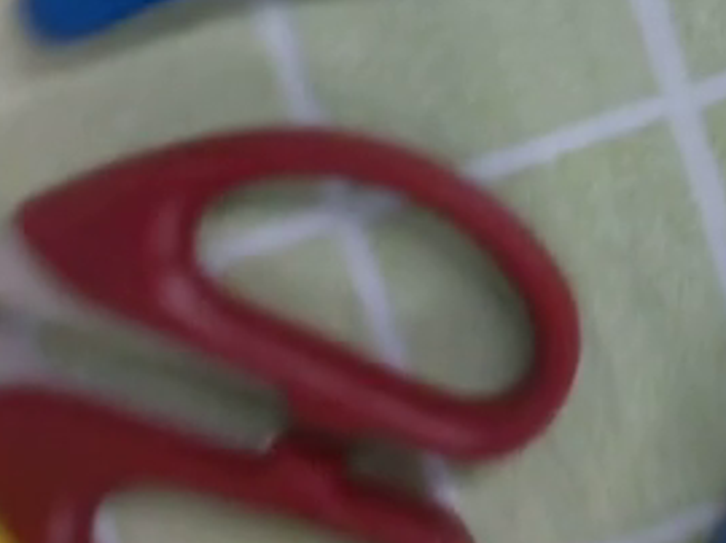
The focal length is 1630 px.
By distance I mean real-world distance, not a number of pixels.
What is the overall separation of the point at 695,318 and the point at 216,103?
6.0 centimetres

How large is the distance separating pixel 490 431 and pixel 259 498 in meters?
0.028

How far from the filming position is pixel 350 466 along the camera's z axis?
0.191 m

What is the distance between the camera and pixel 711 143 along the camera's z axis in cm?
18.1

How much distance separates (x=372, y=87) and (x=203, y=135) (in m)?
0.019

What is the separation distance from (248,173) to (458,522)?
48 mm

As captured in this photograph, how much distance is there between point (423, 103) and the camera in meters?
0.183

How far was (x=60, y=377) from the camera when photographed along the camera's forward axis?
193 mm

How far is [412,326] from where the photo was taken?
7.48 inches

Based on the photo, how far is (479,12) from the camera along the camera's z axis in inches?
7.08

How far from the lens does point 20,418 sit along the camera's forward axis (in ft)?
0.627

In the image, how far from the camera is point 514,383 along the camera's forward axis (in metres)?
0.190

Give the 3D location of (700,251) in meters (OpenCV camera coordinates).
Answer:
(0.038, -0.002, 0.184)

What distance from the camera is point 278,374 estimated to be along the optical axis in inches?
7.25

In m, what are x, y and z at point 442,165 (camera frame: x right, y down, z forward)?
(0.009, -0.012, 0.179)

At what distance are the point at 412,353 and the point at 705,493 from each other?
3.8cm

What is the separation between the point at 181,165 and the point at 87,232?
0.013 m

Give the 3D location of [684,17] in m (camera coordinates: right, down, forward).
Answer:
(0.035, -0.028, 0.177)
